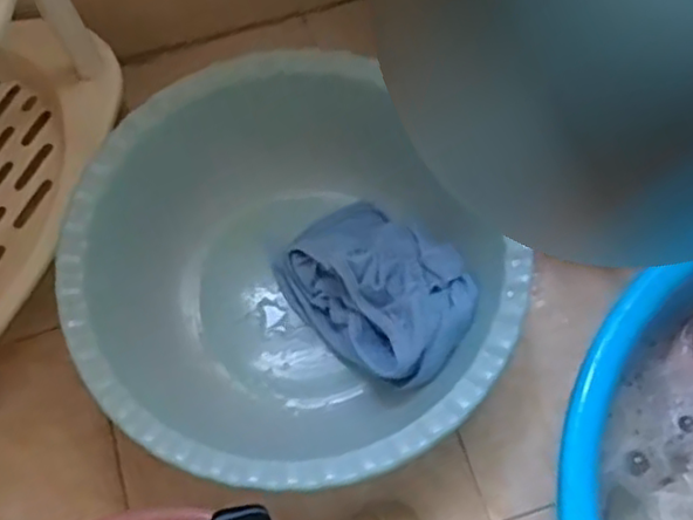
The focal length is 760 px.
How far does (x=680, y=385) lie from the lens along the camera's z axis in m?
0.608

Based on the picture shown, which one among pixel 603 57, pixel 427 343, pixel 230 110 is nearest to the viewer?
pixel 427 343

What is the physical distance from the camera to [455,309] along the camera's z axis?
651 millimetres

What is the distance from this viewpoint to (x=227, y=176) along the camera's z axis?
71.0 cm

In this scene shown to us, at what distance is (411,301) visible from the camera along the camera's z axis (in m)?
0.638

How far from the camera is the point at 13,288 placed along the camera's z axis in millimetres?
681

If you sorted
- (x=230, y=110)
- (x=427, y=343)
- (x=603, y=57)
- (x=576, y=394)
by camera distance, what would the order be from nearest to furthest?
(x=576, y=394) → (x=427, y=343) → (x=230, y=110) → (x=603, y=57)

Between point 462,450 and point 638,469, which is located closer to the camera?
point 638,469

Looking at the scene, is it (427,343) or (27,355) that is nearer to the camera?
(427,343)

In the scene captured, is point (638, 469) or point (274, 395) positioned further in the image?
point (274, 395)

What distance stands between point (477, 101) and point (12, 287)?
1.668 feet

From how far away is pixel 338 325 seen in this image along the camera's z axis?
69.9 cm

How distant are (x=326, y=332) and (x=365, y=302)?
0.061 m

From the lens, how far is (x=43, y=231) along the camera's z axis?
694mm

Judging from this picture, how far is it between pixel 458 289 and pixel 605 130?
0.929 feet

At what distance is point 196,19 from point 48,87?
200mm

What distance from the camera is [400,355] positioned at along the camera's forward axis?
0.632 metres

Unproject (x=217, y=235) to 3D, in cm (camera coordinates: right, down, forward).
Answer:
(-12.1, -2.2, 71.6)

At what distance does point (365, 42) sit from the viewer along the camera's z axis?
0.849m

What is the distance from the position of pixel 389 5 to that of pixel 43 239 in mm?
430

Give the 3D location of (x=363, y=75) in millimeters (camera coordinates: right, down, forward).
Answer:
(16, -173, 718)

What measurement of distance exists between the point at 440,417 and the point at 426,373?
0.073 metres

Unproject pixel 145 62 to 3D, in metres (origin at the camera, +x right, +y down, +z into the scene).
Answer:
(-0.228, -0.224, 0.871)
